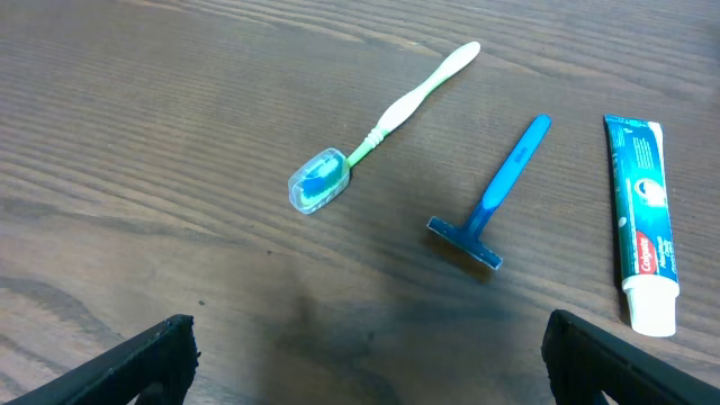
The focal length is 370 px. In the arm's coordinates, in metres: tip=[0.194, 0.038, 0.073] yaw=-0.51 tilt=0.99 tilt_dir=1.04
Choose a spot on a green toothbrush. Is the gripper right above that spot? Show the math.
Green toothbrush: at (318, 180)
Spot straight below the gripper: (356, 370)
Error right in the image ≈ -0.021 m
Error up in the image ≈ 0.091 m
Image right, in the arm's axes = (cos(yaw), sin(yaw)) = (cos(-0.51), sin(-0.51)) = (0.873, -0.488)
Image up, in the arm's axes = (-sin(yaw), cos(yaw)) = (0.488, 0.873)
Move = error right × image right + error up × image up = -0.021 × (0.873, -0.488) + 0.091 × (0.488, 0.873) = (0.026, 0.090) m
New position = tip + move = (0.194, 0.038) + (0.026, 0.090) = (0.220, 0.128) m
Distance to move = √(0.026² + 0.090²) = 0.094 m
Lined up (within 0.02 m)? 0.094 ≥ 0.02, so no
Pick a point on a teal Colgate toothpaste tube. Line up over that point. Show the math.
Teal Colgate toothpaste tube: at (650, 287)
Spot straight below the gripper: (356, 370)
Error right in the image ≈ 0.137 m
Error up in the image ≈ 0.034 m
Image right, in the arm's axes = (cos(yaw), sin(yaw)) = (cos(-0.51), sin(-0.51)) = (0.873, -0.488)
Image up, in the arm's axes = (-sin(yaw), cos(yaw)) = (0.488, 0.873)
Move = error right × image right + error up × image up = 0.137 × (0.873, -0.488) + 0.034 × (0.488, 0.873) = (0.136, -0.037) m
New position = tip + move = (0.194, 0.038) + (0.136, -0.037) = (0.330, 0.001) m
Distance to move = √(0.136² + (-0.037)²) = 0.141 m
Lined up to begin with (within 0.02 m)? 0.141 ≥ 0.02, so no
